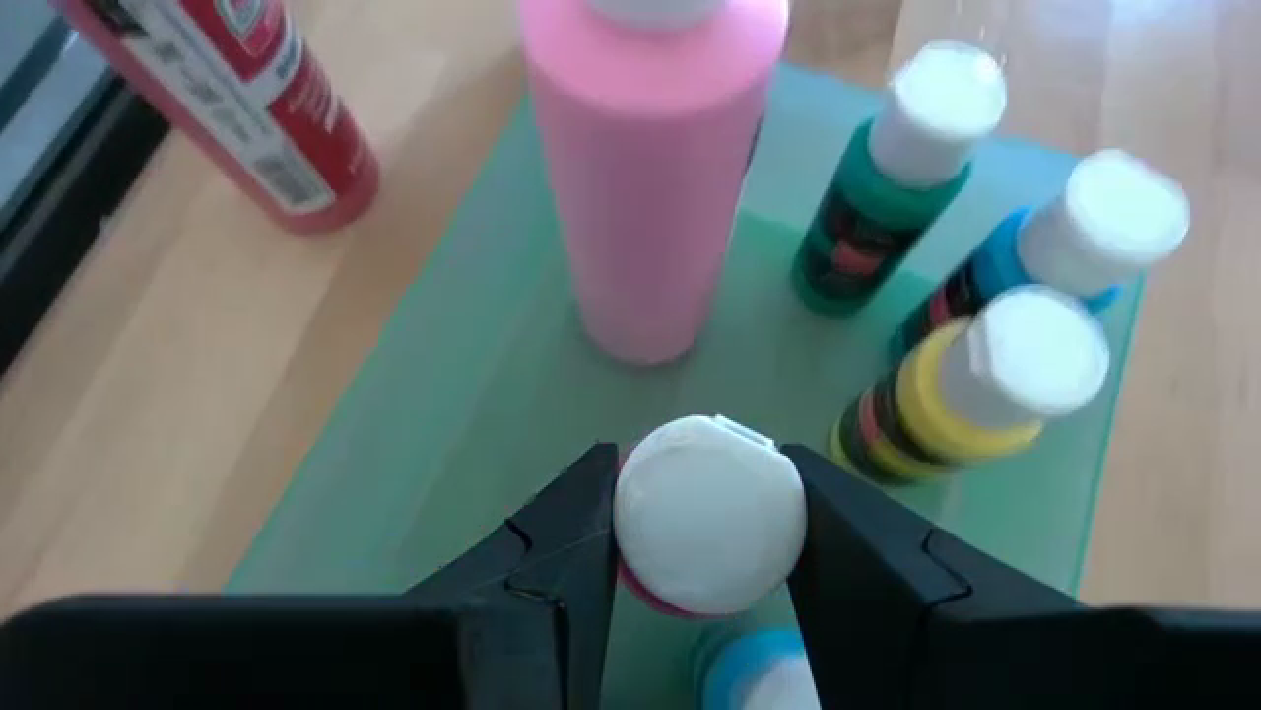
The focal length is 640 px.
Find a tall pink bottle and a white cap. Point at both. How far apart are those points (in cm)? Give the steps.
Tall pink bottle: at (651, 68), depth: about 10.6 cm
White cap: at (712, 494), depth: about 8.6 cm
Difference in the image plane: about 6.7 cm
Depth difference = 10.6 - 8.6 = 2.0 cm
Distance = sqrt(difference in the image plane^2 + depth difference^2) = sqrt(6.7^2 + 2.0^2) = 7.0 cm
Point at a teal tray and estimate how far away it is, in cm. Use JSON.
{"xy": [483, 397], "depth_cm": 23.2}
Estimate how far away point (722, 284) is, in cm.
24.7
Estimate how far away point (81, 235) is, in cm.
24.7
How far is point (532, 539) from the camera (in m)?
0.071
